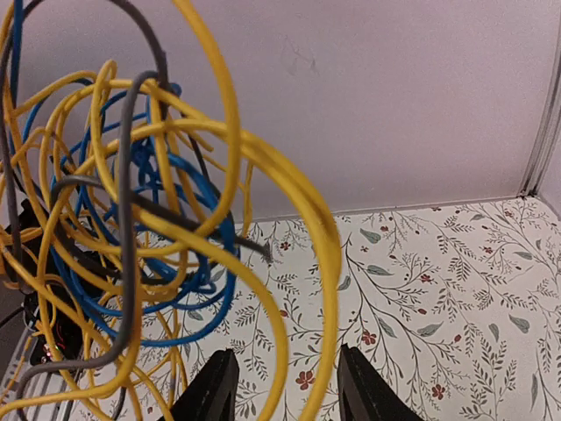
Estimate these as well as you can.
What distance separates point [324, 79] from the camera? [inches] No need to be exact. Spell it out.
fifteen inches
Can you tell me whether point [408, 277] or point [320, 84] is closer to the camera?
point [408, 277]
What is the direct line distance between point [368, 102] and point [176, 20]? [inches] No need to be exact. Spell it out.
eleven inches
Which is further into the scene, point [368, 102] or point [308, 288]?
point [368, 102]
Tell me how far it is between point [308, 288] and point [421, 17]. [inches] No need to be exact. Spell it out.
fifteen inches
